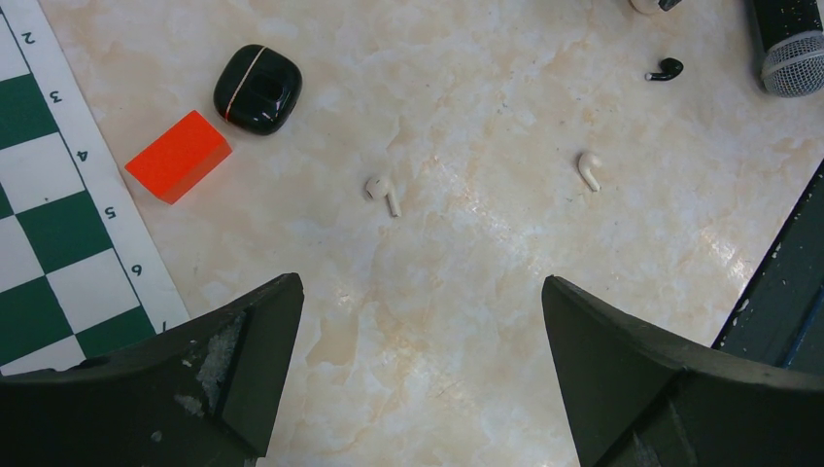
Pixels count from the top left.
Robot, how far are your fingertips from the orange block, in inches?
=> 6.8 inches
